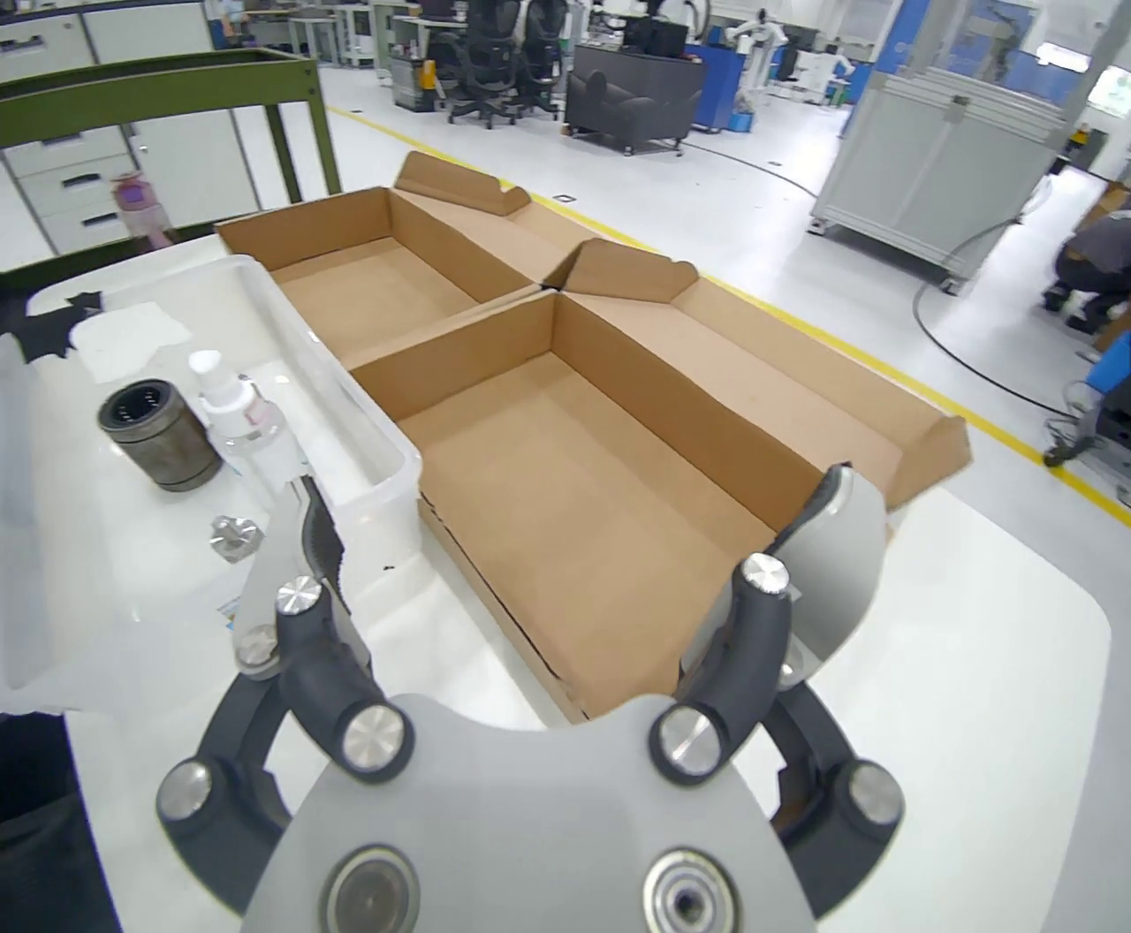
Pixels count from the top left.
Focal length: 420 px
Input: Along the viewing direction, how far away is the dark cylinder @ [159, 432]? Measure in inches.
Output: about 11 in
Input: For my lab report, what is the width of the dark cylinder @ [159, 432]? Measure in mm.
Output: about 51 mm
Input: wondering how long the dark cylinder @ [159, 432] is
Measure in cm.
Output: about 8 cm
